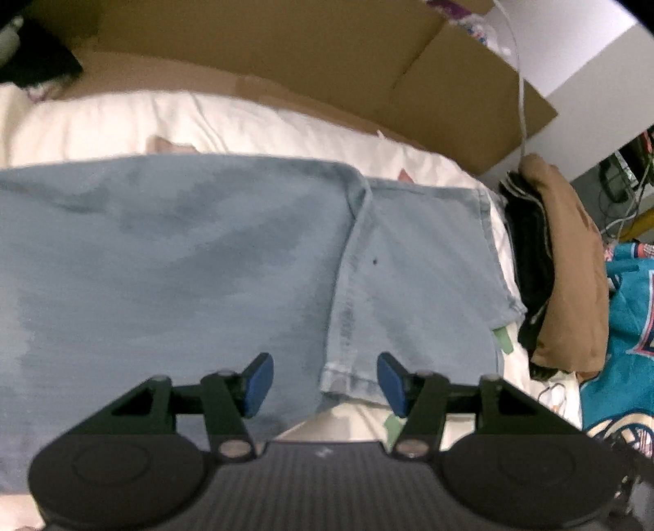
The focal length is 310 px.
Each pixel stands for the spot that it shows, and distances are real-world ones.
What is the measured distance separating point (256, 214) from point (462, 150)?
372mm

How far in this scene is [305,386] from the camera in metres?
0.202

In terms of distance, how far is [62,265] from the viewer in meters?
0.160

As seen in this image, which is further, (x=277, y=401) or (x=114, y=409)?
(x=277, y=401)

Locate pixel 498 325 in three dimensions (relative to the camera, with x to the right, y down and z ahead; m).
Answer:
(0.208, 0.039, 0.318)

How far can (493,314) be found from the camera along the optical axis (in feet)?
1.039

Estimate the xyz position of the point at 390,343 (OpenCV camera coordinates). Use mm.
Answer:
(54, 40, 235)

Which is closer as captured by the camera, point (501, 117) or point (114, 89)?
point (114, 89)

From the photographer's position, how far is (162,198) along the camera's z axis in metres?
0.204

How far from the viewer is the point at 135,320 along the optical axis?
0.179 meters

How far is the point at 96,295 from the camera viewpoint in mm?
169

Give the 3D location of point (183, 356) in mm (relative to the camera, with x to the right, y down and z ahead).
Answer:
(-93, 43, 185)

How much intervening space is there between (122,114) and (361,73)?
11.93 inches

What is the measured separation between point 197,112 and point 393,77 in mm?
259

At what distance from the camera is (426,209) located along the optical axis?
0.332m

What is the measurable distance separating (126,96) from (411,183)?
1.149 ft

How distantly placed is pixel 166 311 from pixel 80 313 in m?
0.067

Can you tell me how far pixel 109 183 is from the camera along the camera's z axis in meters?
0.182

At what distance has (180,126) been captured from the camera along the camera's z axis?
244 millimetres

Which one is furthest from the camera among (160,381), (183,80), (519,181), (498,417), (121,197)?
(519,181)

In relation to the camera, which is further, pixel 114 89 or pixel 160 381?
pixel 114 89

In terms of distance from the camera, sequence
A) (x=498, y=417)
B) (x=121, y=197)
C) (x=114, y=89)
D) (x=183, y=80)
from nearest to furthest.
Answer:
(x=498, y=417) < (x=121, y=197) < (x=114, y=89) < (x=183, y=80)

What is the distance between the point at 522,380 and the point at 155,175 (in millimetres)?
460
